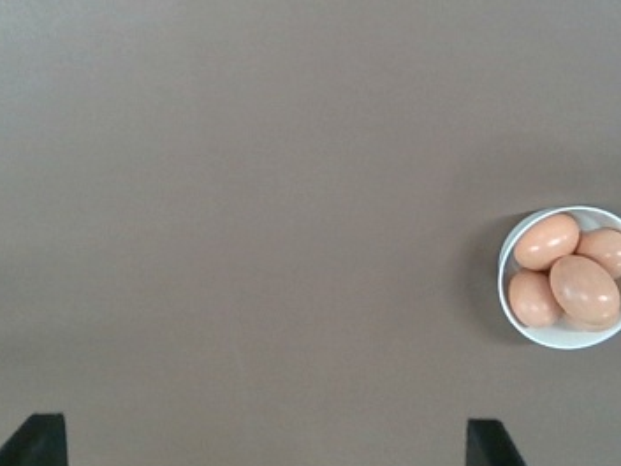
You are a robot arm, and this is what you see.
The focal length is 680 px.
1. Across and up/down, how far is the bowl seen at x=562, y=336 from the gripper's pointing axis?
In the gripper's frame, pointing the fingers straight at the bowl seen at x=562, y=336 calls for a shift of 210 mm to the right and 105 mm down.
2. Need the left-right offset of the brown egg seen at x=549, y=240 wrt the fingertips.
The side-to-side move that centers the gripper on the brown egg seen at x=549, y=240 is 197 mm to the right.
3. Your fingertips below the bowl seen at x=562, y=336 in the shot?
Yes.
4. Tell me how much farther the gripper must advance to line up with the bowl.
In the pointing direction, the distance still to close between the jaws and the bowl is 368 mm.
